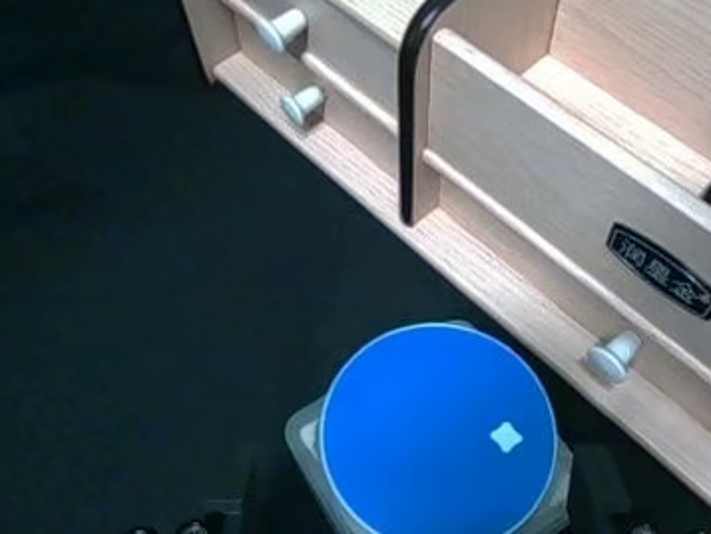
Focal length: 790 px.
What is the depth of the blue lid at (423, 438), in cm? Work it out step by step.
Physical size ≈ 5.3 cm
Opposite edges: (321, 438), (556, 438)
Size in pixels = 556 − 321 = 235 px
Depth = focal length × physical size / size in pixels = 790 × 5.3 / 235 = 17.8 cm
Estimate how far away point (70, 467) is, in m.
0.23
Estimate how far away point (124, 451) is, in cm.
23.5
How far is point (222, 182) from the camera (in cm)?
28.8
